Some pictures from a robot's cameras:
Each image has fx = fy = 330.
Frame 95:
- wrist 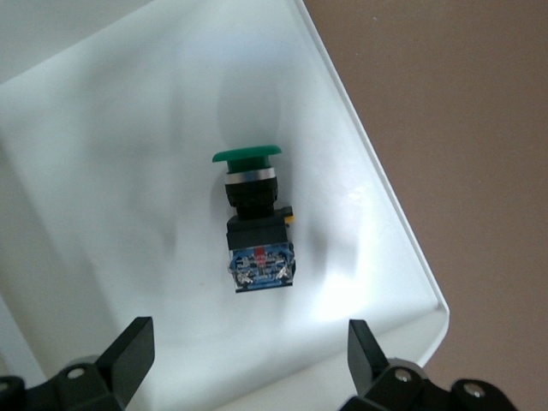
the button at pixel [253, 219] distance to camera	18.2 centimeters
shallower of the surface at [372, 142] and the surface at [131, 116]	The surface at [131, 116]
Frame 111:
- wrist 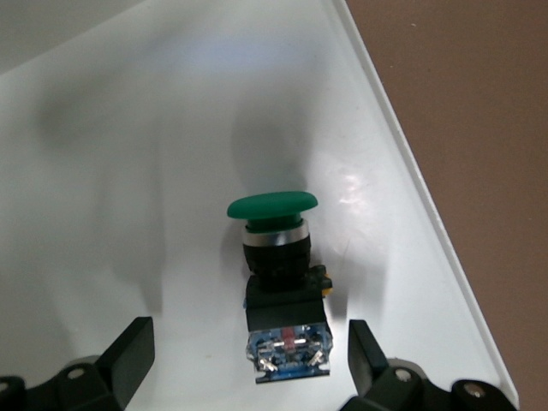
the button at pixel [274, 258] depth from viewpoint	13.7 centimeters
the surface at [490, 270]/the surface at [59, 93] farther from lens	The surface at [490, 270]
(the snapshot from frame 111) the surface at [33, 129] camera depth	16.0 centimeters
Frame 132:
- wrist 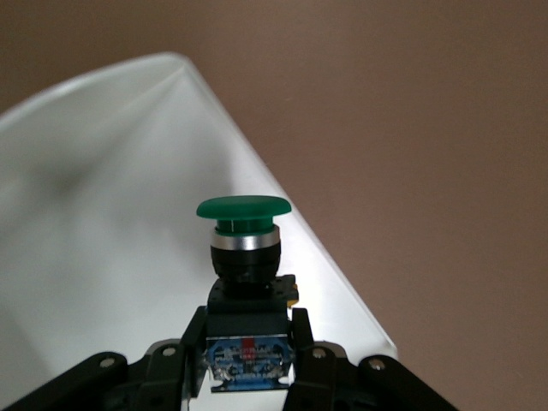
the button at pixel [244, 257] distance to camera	13.0 centimeters
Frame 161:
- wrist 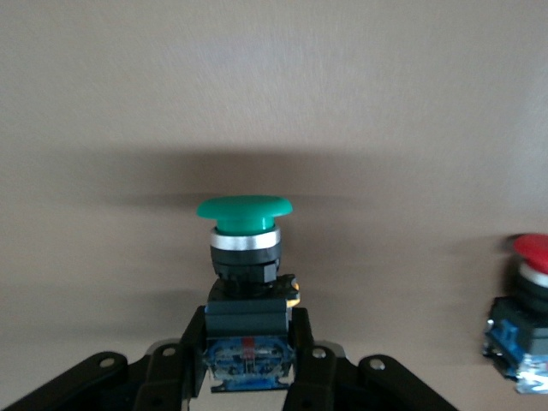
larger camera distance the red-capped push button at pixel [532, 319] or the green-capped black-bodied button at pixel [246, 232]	The red-capped push button
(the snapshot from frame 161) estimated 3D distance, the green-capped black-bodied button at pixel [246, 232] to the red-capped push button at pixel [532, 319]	15.3 centimeters
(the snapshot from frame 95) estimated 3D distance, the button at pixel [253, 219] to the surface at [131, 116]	10.4 centimeters
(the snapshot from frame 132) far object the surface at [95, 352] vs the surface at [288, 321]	The surface at [95, 352]
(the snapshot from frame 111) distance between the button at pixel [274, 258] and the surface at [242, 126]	6.7 centimeters
